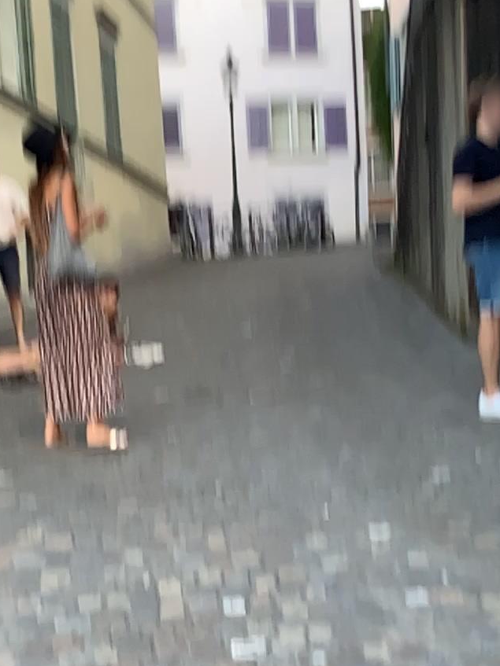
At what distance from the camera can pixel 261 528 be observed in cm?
447

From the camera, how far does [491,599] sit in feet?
12.5

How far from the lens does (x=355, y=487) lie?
495cm

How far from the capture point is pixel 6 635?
3.62 m
